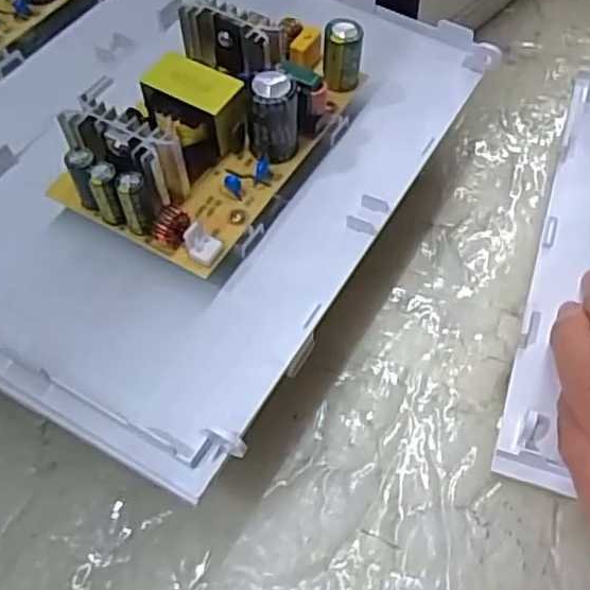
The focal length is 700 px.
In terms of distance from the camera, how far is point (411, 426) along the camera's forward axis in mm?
235

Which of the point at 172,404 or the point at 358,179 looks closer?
the point at 172,404

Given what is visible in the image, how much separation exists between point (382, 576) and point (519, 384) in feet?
0.255

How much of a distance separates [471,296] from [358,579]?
107 mm

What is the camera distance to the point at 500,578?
0.678ft

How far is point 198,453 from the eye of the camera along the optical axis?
0.190 m

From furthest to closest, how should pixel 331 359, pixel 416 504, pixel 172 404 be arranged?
1. pixel 331 359
2. pixel 416 504
3. pixel 172 404

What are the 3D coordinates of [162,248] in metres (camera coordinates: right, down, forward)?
(-0.038, -0.014, 0.210)

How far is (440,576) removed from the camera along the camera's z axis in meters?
0.209

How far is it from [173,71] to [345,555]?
157 mm

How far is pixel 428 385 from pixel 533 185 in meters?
0.105

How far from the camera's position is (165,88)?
0.715 feet

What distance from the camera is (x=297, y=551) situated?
8.45 inches

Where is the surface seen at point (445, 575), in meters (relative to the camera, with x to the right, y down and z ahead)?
(0.045, 0.083, 0.209)

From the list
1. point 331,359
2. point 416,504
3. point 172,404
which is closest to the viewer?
point 172,404

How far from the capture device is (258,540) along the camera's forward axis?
21.7cm

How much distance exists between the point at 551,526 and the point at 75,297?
0.524 ft

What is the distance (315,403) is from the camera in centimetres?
24.0

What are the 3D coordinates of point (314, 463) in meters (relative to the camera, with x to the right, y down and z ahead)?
(0.007, 0.054, 0.229)

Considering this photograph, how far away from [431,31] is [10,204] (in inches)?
6.68

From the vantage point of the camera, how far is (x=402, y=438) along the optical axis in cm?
23.3

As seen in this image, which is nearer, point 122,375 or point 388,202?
point 122,375
